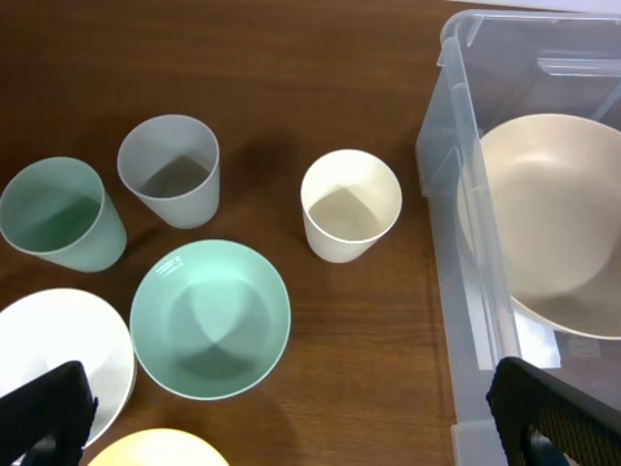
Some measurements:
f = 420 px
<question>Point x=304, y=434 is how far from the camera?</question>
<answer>33.0 cm.</answer>
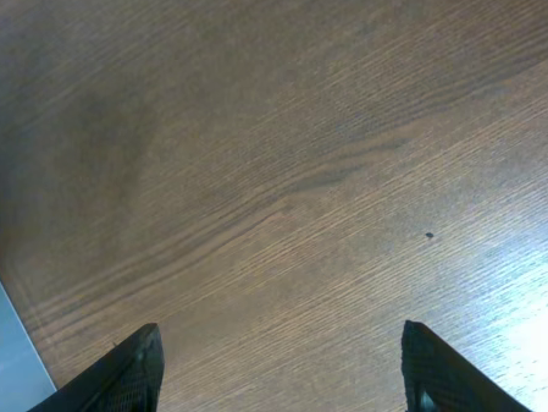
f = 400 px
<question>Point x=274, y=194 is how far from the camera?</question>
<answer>30.7 cm.</answer>
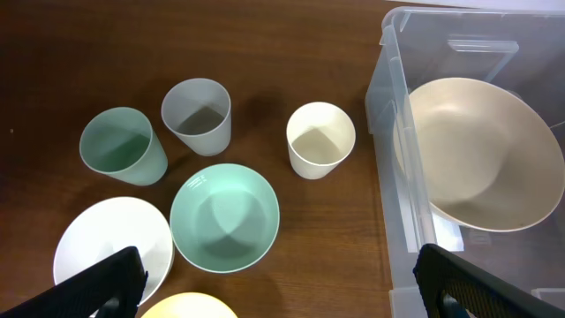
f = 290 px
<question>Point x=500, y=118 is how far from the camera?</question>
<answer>37.0 cm.</answer>
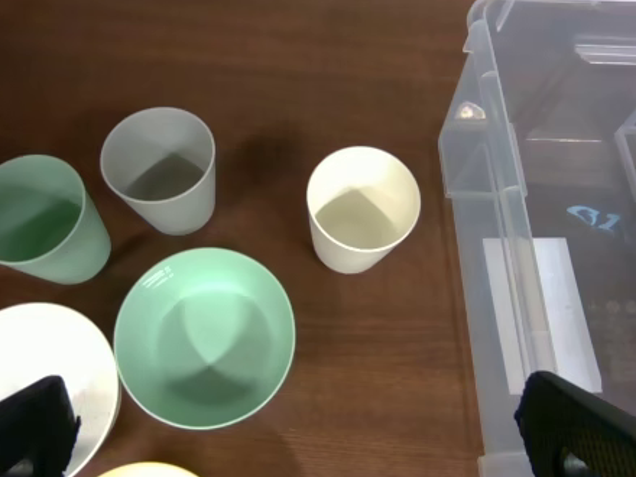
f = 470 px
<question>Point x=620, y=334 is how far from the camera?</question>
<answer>37.8 cm.</answer>
